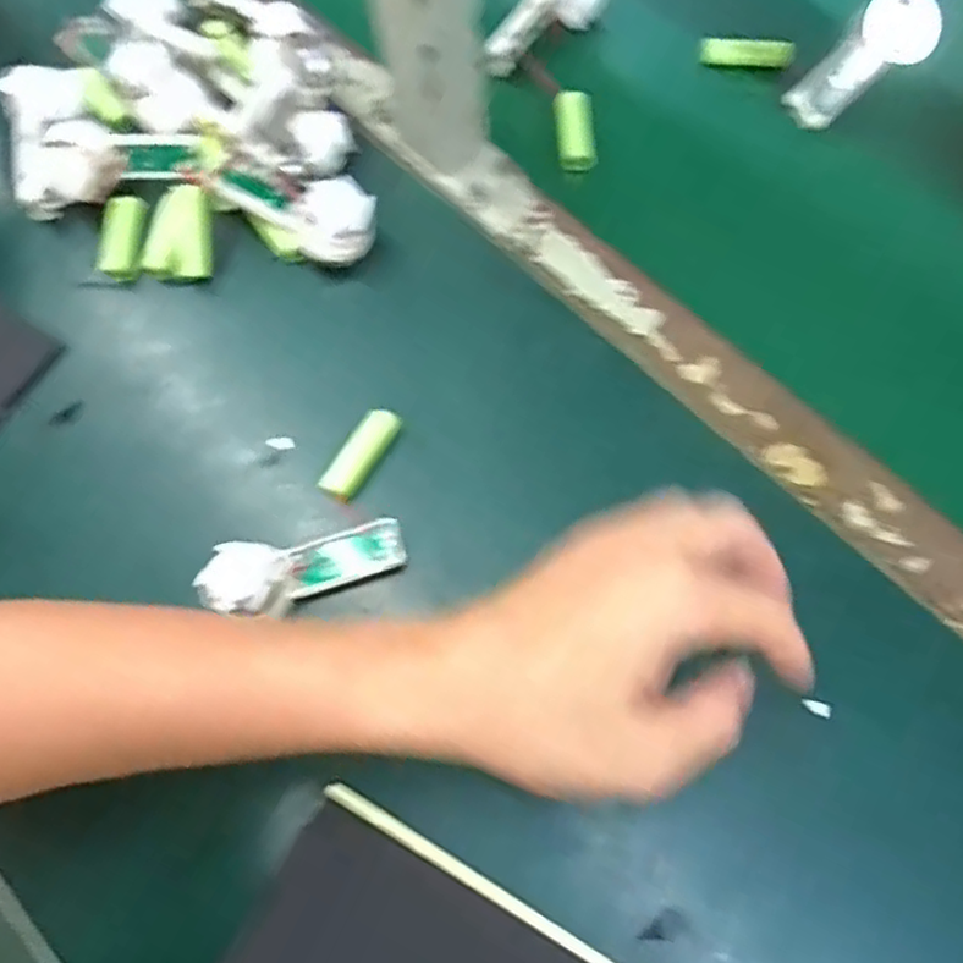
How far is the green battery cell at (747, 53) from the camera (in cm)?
52.0
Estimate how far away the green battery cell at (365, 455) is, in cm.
42.5
